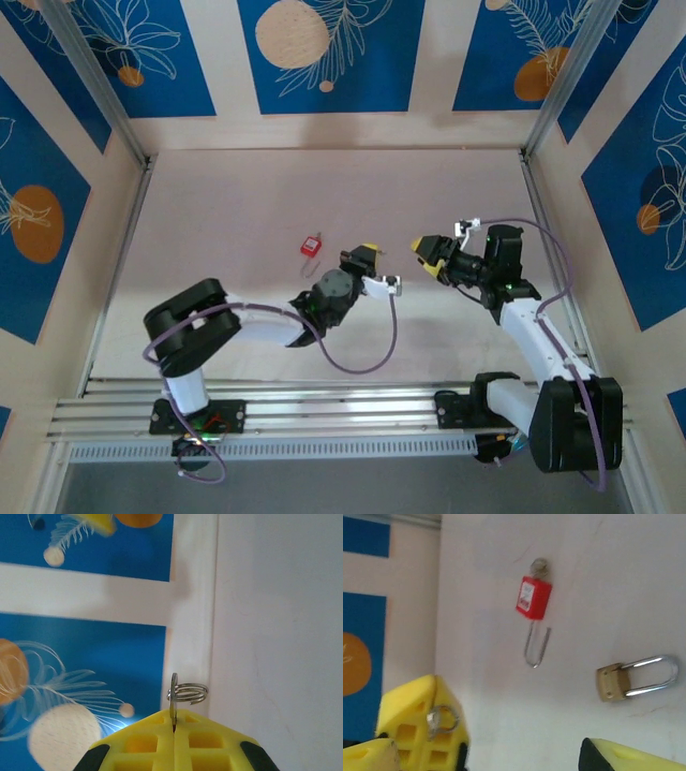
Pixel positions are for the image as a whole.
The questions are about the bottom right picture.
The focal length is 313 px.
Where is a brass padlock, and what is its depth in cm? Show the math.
Position in the image: (613, 683)
Edge pixels: (596, 686), (678, 669)
Size in the image = sqrt((678 - 596)^2 + (686 - 669)^2) = 84 px
Actual size ≈ 6.8 cm
Depth = focal length * actual size / size in the image = 313 * 6.8 / 84 = 25.3 cm
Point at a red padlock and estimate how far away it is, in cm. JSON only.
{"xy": [534, 599], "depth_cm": 36.5}
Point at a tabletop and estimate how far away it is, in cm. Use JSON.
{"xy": [630, 547], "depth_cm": 26.4}
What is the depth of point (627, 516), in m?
0.268
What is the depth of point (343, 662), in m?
0.782
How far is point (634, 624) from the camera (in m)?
0.256
